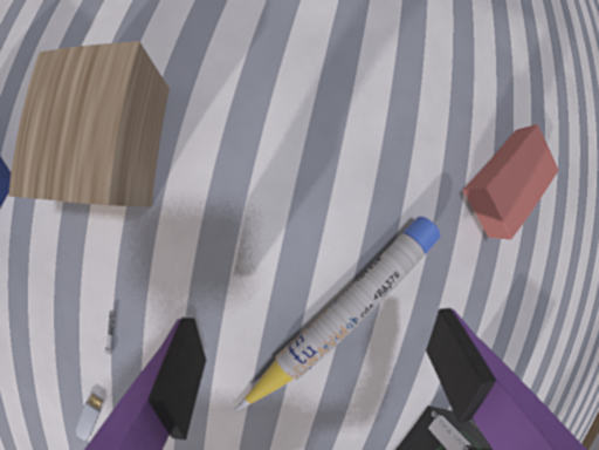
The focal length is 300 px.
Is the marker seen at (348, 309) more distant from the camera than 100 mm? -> Yep.
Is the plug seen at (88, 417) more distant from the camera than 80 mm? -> Yep.
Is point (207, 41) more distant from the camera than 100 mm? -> Yep.
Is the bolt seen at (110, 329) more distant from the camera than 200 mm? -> Nope.
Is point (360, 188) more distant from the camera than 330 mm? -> Nope.
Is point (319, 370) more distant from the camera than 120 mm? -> Yep.
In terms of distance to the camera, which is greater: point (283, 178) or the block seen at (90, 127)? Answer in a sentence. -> Out of point (283, 178) and the block seen at (90, 127), the one further from the camera is point (283, 178).
